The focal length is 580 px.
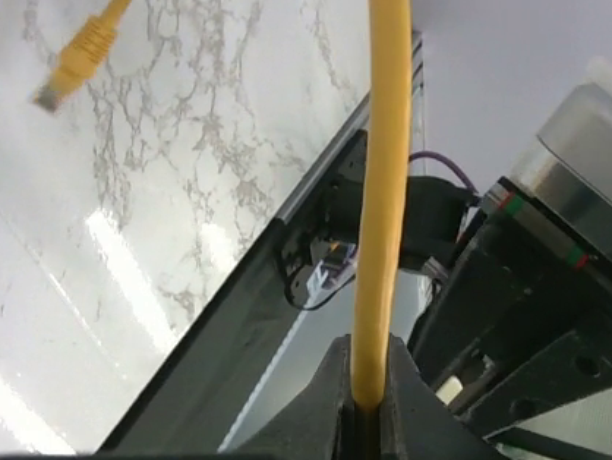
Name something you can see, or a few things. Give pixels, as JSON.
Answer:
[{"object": "cable", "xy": [381, 135]}]

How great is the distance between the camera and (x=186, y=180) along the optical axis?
393 mm

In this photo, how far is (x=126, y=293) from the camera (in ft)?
1.192

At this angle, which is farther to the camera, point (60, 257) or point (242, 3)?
point (242, 3)

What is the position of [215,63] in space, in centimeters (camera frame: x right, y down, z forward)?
(-5.8, -11.0, 39.7)

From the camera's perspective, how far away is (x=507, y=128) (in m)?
0.788

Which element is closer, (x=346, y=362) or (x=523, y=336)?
(x=346, y=362)

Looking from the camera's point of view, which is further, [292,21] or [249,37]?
[292,21]

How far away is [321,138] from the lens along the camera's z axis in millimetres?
560

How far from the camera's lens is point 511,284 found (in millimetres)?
162

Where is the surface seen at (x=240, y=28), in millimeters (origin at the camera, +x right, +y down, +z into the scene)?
(-44, -138, 413)

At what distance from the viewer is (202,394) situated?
0.453 metres

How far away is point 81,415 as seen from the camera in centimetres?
34.7

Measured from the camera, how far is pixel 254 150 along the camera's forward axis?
45.8 cm

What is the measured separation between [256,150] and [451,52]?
16.14 inches

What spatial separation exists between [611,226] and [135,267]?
0.995 ft

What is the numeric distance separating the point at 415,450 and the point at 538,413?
0.421ft

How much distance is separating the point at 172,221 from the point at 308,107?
0.195 m
